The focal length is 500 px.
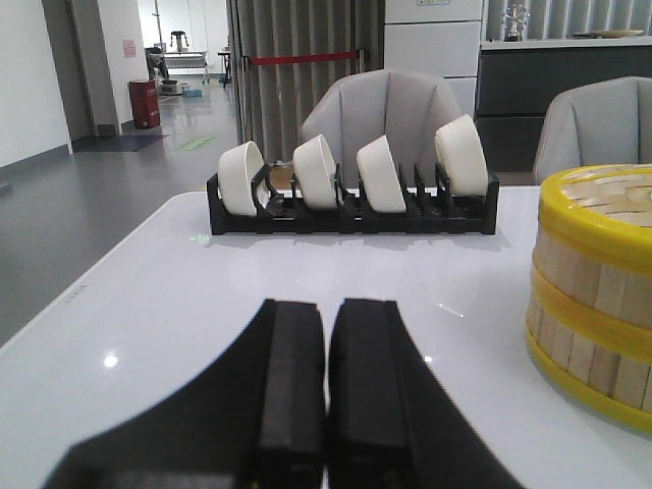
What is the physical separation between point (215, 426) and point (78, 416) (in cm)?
37.1

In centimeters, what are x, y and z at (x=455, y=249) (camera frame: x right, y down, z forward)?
(16.9, 3.5, 65.4)

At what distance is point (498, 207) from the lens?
80.2 centimetres

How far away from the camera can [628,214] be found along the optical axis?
344 mm

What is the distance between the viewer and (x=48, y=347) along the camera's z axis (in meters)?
0.464

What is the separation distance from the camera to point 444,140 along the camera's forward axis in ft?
2.257

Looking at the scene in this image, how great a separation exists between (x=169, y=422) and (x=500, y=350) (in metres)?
0.421

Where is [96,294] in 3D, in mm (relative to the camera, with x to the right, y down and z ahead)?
(-257, 81, 562)

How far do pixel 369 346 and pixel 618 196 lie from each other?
0.345 metres

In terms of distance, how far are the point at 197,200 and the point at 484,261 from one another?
19.96 inches

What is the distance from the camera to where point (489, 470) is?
6.8 centimetres

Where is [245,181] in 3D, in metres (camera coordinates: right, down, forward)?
(-0.114, -0.056, 0.693)

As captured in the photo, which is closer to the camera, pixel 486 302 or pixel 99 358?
pixel 99 358

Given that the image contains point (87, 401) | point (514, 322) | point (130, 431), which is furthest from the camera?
point (514, 322)

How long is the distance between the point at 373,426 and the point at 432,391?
1.4 cm

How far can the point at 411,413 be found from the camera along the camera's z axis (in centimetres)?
7.8

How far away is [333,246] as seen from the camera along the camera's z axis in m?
0.676

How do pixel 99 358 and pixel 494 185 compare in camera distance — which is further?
pixel 494 185

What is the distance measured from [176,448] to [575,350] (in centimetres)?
37.8

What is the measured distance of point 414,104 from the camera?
4.954 feet

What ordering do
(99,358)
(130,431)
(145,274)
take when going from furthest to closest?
(145,274) > (99,358) > (130,431)

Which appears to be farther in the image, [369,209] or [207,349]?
[369,209]

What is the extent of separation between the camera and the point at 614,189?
0.380m
